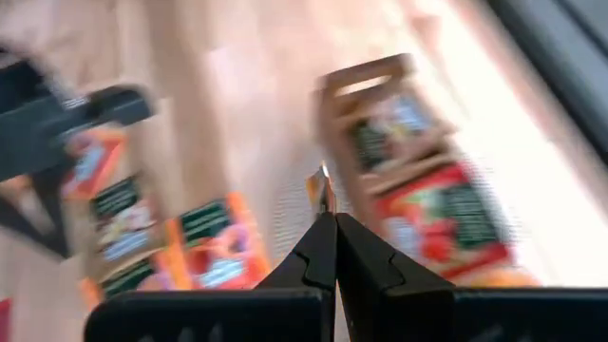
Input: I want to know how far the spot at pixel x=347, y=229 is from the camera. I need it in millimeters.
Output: 88 mm
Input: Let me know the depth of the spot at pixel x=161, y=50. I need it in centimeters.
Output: 33.0 cm
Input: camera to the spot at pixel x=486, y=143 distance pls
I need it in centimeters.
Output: 28.3 cm
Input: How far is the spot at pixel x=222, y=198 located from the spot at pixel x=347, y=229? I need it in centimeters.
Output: 19.5 cm
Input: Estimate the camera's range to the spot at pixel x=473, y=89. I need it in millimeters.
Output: 307 mm
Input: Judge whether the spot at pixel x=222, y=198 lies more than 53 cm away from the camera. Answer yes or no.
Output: no
